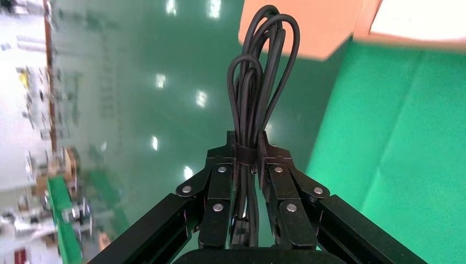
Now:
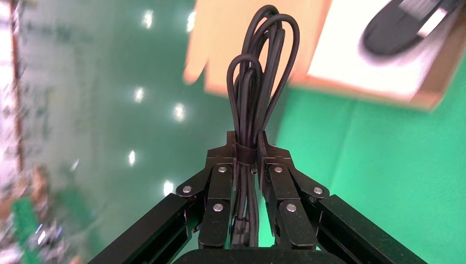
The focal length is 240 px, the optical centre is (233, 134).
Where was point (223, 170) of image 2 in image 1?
on the gripper
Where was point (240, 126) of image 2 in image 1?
on the gripper
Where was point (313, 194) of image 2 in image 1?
on the gripper
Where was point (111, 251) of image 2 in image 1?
on the gripper
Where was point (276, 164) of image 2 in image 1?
on the gripper
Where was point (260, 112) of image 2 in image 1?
on the gripper
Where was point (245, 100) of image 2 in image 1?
on the gripper
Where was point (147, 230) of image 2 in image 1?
on the gripper
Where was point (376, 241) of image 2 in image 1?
on the gripper
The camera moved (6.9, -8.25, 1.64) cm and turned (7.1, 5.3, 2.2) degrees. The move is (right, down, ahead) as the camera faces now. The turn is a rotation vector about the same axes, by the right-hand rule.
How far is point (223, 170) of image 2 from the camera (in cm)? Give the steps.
Match in image 1: it moves with the camera, so can't triangulate
Estimated depth ≈ 12.1 cm
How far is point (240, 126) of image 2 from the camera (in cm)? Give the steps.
Match in image 1: it moves with the camera, so can't triangulate
Estimated depth ≈ 15.4 cm
